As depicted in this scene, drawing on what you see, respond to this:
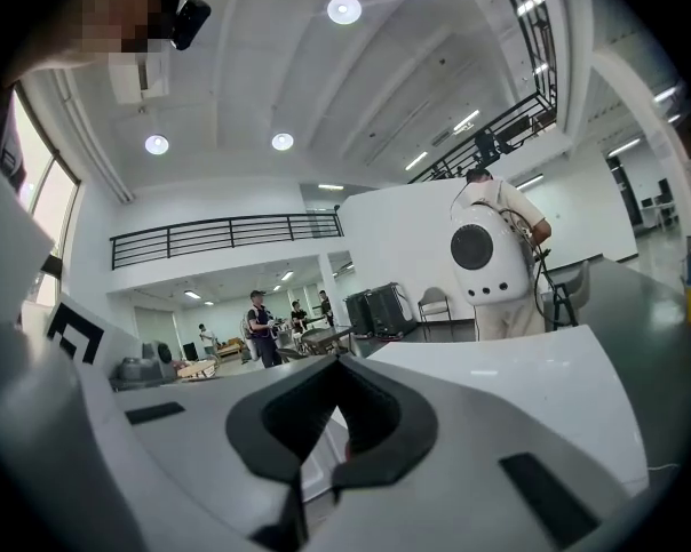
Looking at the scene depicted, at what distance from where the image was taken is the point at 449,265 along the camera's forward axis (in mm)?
2592

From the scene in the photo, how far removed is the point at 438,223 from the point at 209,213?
4847 millimetres

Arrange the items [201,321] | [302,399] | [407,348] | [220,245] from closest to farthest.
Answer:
[302,399], [407,348], [220,245], [201,321]

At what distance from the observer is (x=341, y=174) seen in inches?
205.82

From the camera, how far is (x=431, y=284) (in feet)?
9.386

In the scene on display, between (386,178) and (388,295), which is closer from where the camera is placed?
(388,295)

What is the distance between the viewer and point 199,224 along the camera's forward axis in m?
3.164

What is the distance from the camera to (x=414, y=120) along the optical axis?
4021 millimetres

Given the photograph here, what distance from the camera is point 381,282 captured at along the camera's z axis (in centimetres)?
379.9

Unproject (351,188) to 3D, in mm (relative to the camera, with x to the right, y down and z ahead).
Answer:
(219, -2977, 5463)

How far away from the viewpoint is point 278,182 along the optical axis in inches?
171.90

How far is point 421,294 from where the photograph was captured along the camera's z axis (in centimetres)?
304.4

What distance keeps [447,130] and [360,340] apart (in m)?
6.815

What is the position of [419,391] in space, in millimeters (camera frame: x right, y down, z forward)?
(33, 51, 66)

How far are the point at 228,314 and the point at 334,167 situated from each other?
644.9cm

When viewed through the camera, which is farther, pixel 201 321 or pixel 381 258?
pixel 201 321

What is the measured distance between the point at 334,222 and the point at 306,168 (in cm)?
195.7

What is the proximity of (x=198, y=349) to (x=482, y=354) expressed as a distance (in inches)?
299.69

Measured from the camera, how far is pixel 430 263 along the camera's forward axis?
2.837 meters

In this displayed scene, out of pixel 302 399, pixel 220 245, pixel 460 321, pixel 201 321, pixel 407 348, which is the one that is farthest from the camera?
pixel 201 321

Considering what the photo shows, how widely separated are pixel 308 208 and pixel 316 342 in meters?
3.884

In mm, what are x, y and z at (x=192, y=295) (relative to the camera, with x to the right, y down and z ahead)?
(-4514, 590, 4108)

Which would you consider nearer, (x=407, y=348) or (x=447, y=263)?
(x=407, y=348)
